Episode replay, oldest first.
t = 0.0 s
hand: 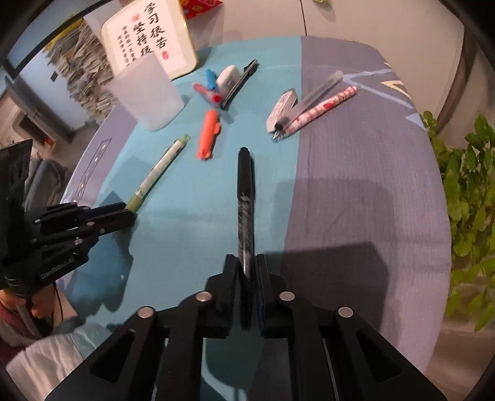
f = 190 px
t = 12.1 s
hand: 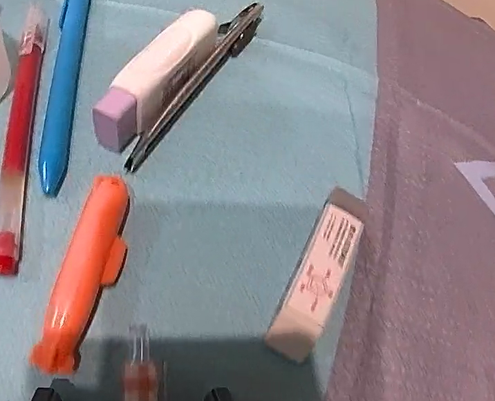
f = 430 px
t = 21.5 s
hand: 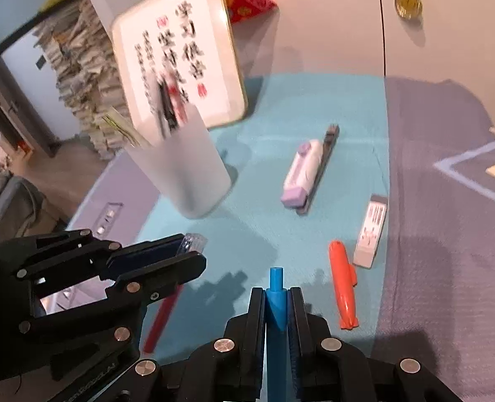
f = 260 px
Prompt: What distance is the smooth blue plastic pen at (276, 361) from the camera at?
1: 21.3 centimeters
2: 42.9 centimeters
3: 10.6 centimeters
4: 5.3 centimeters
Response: 3: 10.6 centimeters

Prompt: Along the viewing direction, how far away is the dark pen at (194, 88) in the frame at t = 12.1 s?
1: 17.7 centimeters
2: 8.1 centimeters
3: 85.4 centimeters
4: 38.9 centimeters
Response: 1: 17.7 centimeters

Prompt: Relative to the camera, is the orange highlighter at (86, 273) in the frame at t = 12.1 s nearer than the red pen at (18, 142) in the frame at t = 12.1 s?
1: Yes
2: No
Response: 1: Yes

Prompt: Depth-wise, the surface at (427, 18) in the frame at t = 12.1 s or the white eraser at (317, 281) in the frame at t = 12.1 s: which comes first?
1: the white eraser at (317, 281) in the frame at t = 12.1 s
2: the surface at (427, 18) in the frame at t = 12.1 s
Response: 1: the white eraser at (317, 281) in the frame at t = 12.1 s

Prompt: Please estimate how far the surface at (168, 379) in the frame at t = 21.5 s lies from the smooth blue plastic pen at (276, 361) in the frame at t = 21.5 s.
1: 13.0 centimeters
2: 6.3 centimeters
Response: 2: 6.3 centimeters

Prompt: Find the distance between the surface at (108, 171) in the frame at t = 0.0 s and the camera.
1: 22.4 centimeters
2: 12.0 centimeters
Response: 1: 22.4 centimeters

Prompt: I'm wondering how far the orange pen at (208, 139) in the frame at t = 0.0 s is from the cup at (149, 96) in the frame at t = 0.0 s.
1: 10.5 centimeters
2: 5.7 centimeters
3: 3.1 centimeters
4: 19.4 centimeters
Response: 1: 10.5 centimeters

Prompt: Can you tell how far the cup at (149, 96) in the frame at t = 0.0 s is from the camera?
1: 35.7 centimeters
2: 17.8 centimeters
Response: 2: 17.8 centimeters

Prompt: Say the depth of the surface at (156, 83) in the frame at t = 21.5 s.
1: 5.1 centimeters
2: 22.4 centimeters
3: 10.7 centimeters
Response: 2: 22.4 centimeters

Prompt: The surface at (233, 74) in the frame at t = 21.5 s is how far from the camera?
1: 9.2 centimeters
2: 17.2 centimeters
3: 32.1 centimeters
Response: 3: 32.1 centimeters

